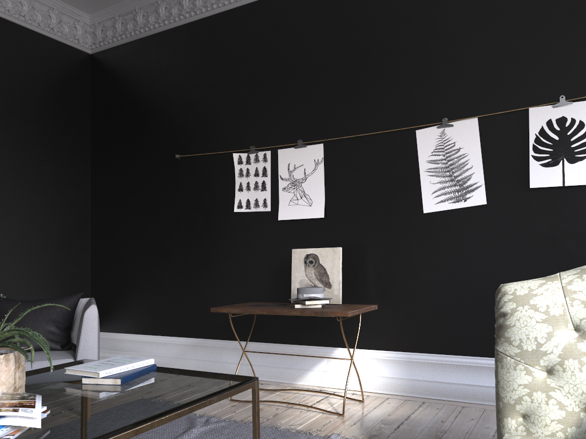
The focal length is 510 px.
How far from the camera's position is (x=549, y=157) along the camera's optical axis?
3.51 m

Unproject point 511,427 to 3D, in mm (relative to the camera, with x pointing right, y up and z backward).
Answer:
(793, -717, -1839)

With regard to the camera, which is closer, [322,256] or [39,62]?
[322,256]

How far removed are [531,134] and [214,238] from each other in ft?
9.47

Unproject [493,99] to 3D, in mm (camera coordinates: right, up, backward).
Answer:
(1467, 958, -3721)

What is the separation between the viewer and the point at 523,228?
358cm

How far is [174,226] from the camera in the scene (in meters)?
5.17

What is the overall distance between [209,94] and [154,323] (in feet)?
7.88

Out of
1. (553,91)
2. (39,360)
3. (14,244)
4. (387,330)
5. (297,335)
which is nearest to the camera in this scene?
(39,360)

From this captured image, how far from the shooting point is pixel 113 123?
5.68m

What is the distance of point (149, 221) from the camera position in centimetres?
534

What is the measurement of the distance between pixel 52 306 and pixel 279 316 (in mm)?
1844

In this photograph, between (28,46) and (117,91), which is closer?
(28,46)

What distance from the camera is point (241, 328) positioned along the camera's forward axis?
4715mm

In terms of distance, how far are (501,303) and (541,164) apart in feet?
6.34

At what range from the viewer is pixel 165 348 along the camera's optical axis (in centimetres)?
513

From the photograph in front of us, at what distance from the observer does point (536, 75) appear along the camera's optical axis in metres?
3.58

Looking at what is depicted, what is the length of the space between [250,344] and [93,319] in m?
1.64

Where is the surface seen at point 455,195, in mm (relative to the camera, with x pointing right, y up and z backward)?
(1226, 255, -3820)

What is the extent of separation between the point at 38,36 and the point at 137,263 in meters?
2.60

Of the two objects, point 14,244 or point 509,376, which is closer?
point 509,376

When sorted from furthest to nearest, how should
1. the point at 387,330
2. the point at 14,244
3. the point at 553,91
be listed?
the point at 14,244
the point at 387,330
the point at 553,91

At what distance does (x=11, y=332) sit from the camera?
1.74 metres
